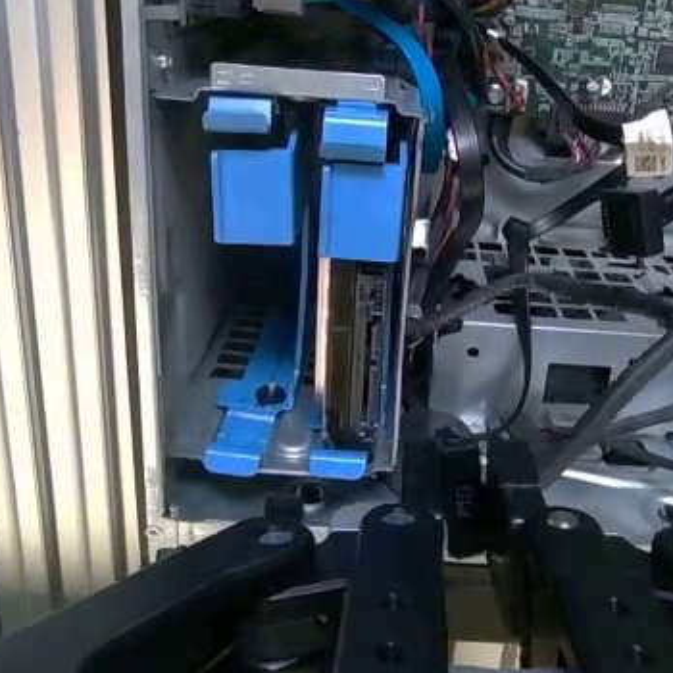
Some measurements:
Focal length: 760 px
Tell me the distance from the viewpoint to the black connector @ (629, 208). (in centimeters) Round it.
Answer: 16
